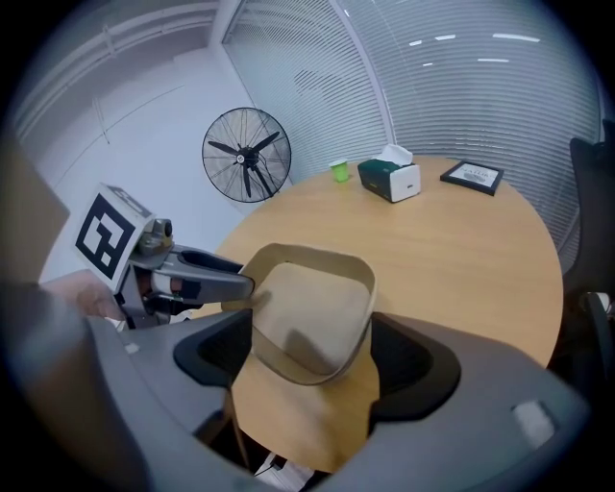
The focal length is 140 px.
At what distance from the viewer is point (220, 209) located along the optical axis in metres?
1.329

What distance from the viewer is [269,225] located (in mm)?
476

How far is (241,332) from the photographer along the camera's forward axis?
68 millimetres

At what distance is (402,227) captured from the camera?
240 millimetres

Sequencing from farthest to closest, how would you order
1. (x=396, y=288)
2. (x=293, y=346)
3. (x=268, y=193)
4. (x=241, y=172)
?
(x=268, y=193) > (x=241, y=172) > (x=396, y=288) > (x=293, y=346)

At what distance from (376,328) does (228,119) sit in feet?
4.503

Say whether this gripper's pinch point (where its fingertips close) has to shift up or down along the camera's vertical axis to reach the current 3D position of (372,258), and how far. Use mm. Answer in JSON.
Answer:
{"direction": "up", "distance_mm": 29}

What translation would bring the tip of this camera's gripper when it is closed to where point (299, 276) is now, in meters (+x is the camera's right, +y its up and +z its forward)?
(-0.004, 0.019, 0.039)

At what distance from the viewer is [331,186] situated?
1.753ft

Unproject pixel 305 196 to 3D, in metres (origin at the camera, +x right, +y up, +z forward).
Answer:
(-0.019, 0.185, 0.560)

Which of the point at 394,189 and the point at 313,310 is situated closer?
the point at 313,310

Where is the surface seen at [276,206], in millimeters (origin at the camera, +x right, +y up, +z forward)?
(-147, 161, 614)

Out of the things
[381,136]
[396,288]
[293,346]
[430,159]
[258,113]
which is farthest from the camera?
[258,113]

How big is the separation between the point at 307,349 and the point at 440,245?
230 mm

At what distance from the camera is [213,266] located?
18.3 cm

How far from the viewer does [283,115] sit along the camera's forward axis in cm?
93.6

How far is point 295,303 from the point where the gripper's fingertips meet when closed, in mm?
28

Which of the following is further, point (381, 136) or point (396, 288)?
point (381, 136)

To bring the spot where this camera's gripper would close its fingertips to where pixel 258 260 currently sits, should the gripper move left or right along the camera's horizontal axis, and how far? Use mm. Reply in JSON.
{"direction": "left", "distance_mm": 50}

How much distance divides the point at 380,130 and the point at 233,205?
143.6 centimetres

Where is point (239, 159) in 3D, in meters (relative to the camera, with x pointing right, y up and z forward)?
(-0.536, 0.636, 0.959)

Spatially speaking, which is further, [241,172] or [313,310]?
[241,172]

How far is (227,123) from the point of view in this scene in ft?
2.682

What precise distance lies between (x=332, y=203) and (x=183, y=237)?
1.497 metres

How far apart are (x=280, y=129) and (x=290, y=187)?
539 mm

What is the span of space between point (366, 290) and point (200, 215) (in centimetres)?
160.4

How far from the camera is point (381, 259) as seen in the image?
208 millimetres
